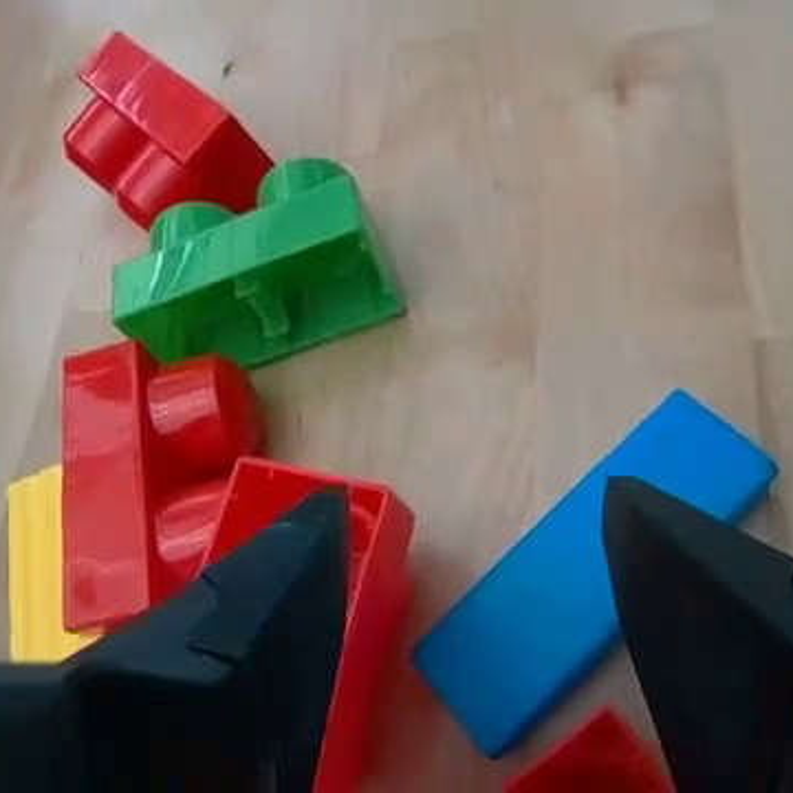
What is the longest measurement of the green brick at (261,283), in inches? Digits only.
2.5
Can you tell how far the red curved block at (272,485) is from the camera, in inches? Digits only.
5.2
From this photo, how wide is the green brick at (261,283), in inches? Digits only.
1.6
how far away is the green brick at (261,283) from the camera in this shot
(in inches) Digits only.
6.5
